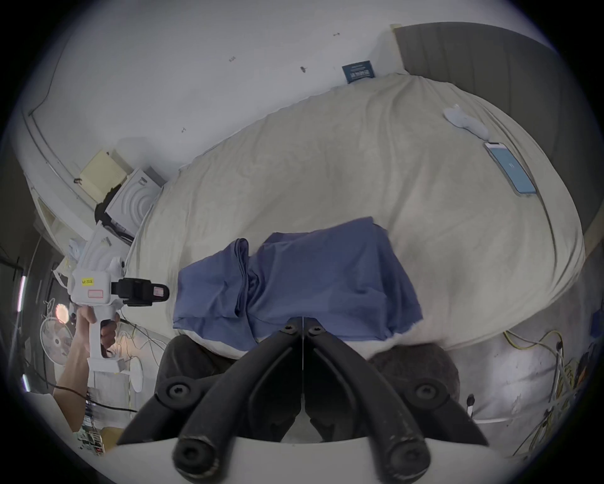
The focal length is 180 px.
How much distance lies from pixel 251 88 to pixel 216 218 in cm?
97.9

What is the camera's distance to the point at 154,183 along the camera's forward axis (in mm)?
1281

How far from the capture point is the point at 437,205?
0.691 ft

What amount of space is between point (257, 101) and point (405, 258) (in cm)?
123.3

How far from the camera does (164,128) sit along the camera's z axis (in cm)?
96.4

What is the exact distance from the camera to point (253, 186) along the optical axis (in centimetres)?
43.8

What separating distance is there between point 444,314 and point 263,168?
50.9cm

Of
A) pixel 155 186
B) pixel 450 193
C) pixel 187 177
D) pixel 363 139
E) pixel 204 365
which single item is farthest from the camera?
pixel 155 186

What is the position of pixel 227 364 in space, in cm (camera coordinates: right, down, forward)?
(-16.4, 26.9, 31.4)

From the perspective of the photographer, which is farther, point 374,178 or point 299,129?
point 299,129

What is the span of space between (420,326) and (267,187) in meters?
0.398

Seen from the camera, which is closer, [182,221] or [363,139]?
[363,139]

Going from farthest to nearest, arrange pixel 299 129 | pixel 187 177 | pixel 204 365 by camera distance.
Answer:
1. pixel 187 177
2. pixel 299 129
3. pixel 204 365

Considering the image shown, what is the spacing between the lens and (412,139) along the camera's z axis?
0.947 feet

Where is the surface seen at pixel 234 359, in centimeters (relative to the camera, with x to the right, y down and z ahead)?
(-14.1, 24.4, 30.7)

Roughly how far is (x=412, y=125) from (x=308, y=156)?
27.0cm

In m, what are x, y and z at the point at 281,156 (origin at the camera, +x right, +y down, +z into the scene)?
(-0.057, -0.239, 0.461)

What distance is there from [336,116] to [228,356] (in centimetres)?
71.8

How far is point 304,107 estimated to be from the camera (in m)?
0.679

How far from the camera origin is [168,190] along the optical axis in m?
0.980

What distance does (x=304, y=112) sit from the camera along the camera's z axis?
2.072 ft

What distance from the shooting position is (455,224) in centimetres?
18.7
